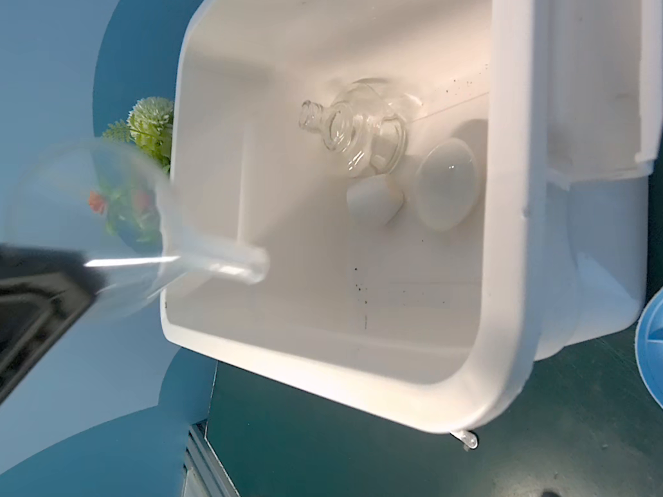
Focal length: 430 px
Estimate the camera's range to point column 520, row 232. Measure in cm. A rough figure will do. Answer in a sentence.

The distance from the camera to point column 520, row 232 is 11 cm.

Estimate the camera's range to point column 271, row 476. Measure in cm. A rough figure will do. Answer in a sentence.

The distance from the camera to point column 271, row 476 is 55 cm.

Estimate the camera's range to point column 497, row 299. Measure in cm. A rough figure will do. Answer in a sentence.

The distance from the camera to point column 497, row 299 is 11 cm.

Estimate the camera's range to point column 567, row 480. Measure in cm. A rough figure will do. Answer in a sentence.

The distance from the camera to point column 567, row 480 is 24 cm.

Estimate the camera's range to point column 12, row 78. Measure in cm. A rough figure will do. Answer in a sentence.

The distance from the camera to point column 12, row 78 is 60 cm.

